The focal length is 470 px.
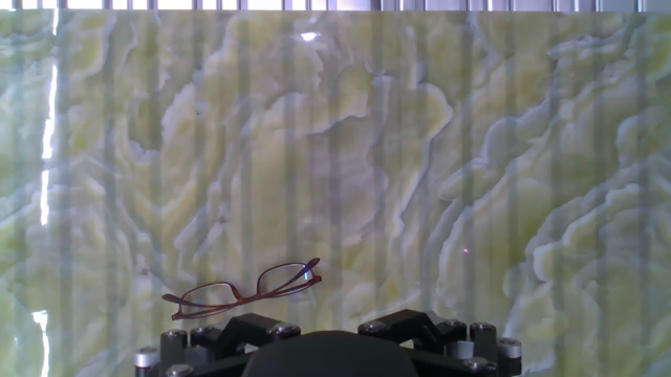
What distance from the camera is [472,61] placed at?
0.431 m

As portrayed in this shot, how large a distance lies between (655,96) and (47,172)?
0.552 metres

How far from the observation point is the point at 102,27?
0.424 metres

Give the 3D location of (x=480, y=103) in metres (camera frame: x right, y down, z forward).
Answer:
(0.129, -0.074, 0.431)

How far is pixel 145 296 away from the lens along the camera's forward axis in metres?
0.425

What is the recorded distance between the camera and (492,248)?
1.412 ft

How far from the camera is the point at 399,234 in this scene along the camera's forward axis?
429 mm

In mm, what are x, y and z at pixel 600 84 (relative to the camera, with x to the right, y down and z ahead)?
(238, -91, 433)

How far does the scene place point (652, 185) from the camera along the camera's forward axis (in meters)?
0.433

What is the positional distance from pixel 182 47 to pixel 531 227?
35.3 cm

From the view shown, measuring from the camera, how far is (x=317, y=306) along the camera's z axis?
0.428 m

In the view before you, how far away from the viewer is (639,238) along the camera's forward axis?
0.432 meters

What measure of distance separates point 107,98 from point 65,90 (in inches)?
1.48

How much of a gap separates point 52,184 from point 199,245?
140 millimetres

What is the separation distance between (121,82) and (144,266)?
16.6 cm

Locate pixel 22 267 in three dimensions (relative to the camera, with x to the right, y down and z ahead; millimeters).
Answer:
(-281, 74, 422)

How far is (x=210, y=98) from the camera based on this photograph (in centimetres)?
42.6

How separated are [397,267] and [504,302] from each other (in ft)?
0.334
